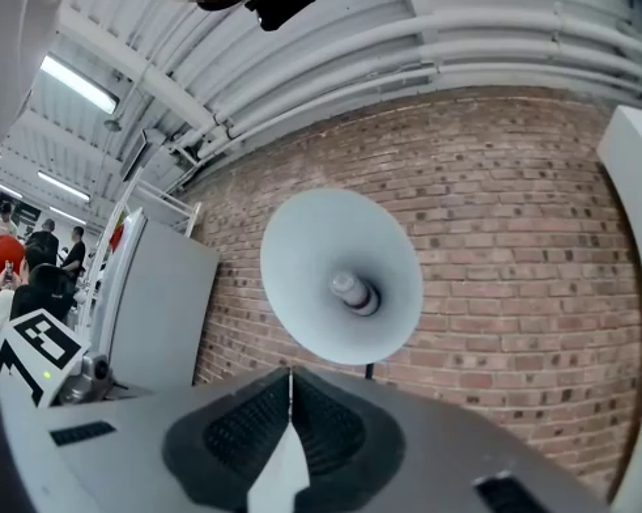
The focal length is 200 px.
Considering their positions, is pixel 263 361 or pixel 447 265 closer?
pixel 447 265

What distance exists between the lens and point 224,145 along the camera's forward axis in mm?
1520

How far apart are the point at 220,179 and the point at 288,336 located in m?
1.68

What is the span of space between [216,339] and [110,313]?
1.971ft

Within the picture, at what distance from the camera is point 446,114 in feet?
2.97

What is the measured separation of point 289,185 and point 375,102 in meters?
0.84

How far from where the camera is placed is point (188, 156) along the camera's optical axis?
1684 mm

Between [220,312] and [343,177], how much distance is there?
1061 millimetres

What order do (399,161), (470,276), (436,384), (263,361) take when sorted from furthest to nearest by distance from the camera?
(399,161) > (263,361) > (470,276) > (436,384)

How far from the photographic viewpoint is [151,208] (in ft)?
4.44

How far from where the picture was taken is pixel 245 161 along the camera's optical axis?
1626 mm

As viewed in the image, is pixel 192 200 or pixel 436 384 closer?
pixel 436 384

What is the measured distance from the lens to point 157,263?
2.571 ft

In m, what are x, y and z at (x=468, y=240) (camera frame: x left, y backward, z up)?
(-0.555, -0.673, 0.064)

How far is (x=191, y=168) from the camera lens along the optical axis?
1841 millimetres

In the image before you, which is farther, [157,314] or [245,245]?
[245,245]

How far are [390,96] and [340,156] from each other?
0.63 meters

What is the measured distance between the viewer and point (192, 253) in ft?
3.22

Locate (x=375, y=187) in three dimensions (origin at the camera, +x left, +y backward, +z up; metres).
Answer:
(-0.267, -0.925, 0.327)

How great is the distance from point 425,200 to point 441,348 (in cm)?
57.6

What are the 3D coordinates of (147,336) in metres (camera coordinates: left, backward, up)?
(0.832, -0.692, -0.392)

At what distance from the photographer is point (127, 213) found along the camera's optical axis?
1008 millimetres

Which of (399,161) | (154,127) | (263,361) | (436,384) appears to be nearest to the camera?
(436,384)
